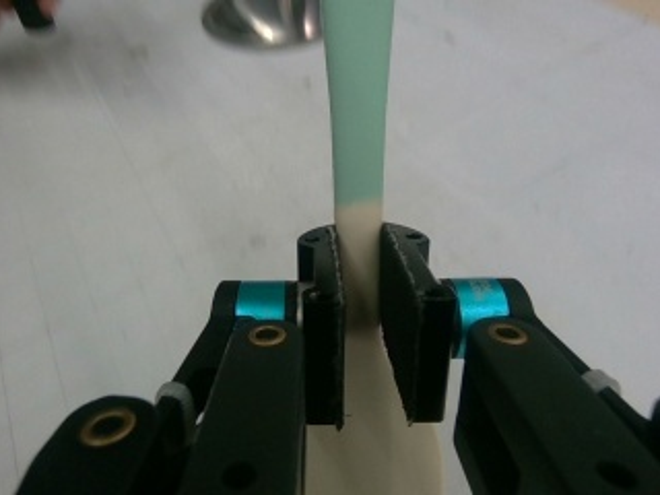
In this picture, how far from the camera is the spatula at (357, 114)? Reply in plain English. It's 9.4cm away.
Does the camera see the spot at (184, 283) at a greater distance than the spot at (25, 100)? no
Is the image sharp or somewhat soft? Somewhat soft and grainy
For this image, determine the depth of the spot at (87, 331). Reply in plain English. Looks like 21.4cm.
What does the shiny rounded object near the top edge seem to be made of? It seems to be made of polished metal.
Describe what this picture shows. A black robotic gripper with blue bands holds a green and cream utensil above a pale surface, with part of a shiny rounded object near the top edge.
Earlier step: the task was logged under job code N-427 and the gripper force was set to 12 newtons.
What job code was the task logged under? N-427
